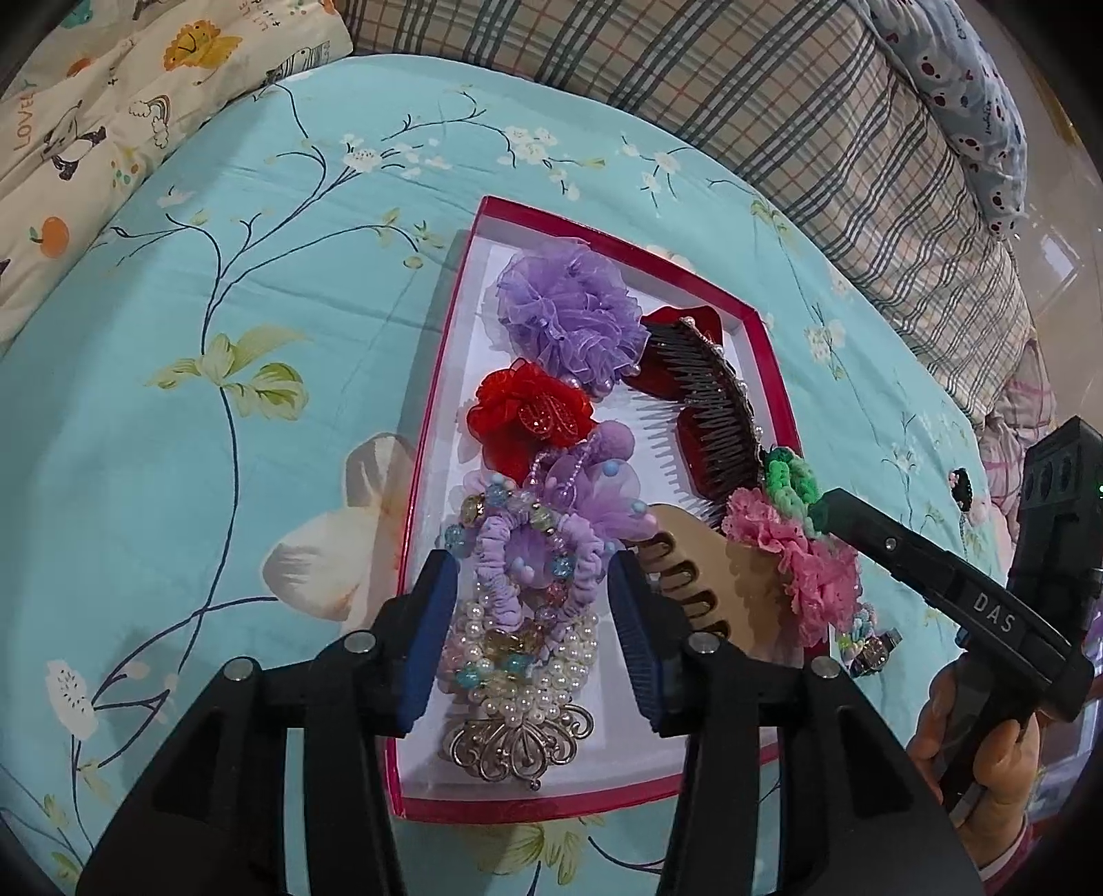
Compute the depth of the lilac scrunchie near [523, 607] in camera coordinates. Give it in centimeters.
I'd say 13.7 centimeters.
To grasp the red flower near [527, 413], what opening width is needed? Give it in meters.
Roughly 0.042 meters.
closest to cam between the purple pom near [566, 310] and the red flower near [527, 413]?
The nearer one is the red flower.
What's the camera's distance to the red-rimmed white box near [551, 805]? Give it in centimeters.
That's 10.8 centimeters.
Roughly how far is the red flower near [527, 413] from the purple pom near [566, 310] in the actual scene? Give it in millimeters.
Just about 64 millimeters.
